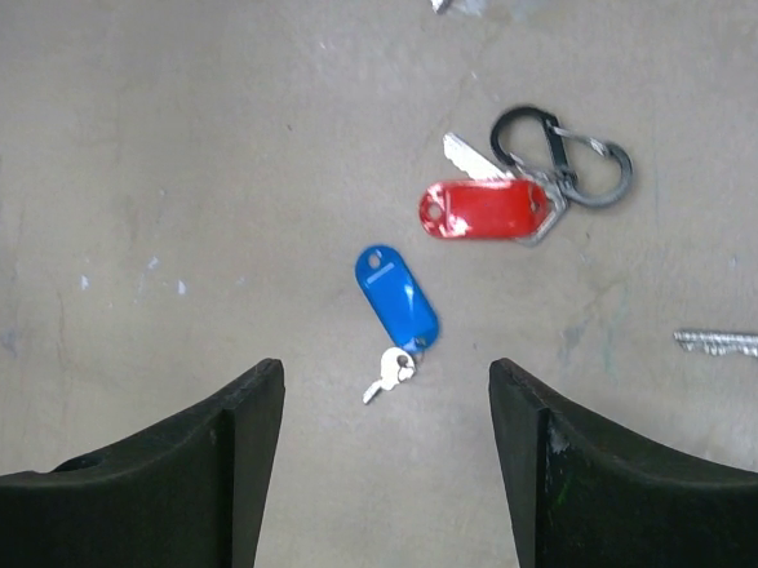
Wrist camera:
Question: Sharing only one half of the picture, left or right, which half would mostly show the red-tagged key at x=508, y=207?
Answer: right

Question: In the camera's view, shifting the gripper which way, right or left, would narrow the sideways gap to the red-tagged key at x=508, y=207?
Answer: right

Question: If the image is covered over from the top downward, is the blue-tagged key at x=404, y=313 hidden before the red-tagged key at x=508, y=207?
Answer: no

